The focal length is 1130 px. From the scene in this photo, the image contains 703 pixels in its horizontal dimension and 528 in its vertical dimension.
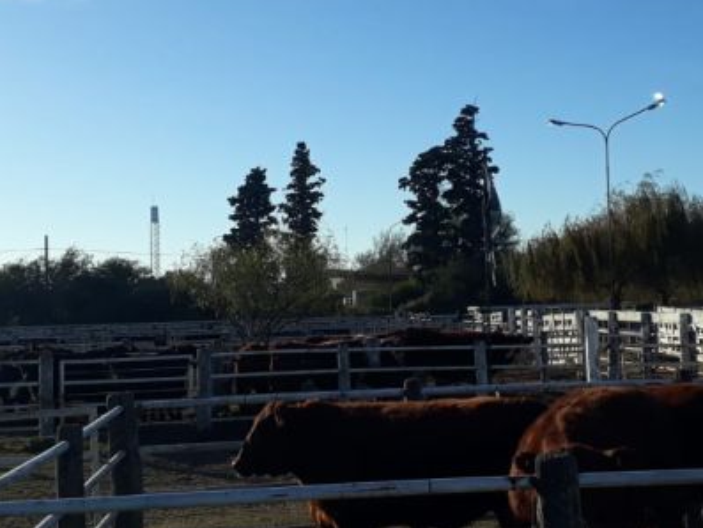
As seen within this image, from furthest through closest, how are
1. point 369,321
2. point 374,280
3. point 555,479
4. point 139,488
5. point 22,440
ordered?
1. point 374,280
2. point 369,321
3. point 22,440
4. point 139,488
5. point 555,479

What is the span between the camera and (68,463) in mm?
6433

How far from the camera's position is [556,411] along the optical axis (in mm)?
6931

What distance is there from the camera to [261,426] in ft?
25.5

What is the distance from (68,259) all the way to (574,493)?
204 ft

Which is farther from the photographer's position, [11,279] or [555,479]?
[11,279]

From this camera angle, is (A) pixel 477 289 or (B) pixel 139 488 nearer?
(B) pixel 139 488

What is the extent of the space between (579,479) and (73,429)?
3266 millimetres

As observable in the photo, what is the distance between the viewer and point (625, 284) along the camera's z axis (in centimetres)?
3488

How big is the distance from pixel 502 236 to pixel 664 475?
62.6 meters

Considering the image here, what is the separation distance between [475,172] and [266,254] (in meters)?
29.4

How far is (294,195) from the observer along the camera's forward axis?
75.9m

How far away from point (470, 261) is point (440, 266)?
3.16 metres

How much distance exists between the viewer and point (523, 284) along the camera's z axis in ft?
121

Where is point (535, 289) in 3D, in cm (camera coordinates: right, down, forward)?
(590, 83, 3605)

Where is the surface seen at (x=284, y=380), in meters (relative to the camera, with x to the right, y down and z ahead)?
(-1.16, 2.02, 20.05)

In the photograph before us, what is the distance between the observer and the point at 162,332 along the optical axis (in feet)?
120

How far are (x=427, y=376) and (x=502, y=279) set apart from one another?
38045 mm

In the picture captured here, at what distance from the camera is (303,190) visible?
75.8 m

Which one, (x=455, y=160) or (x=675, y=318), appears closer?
(x=675, y=318)

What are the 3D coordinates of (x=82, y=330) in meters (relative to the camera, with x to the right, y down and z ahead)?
(-9.17, 2.26, 39.71)

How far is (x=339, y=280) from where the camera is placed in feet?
198

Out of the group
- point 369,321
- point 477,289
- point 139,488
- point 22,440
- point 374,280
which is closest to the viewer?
point 139,488
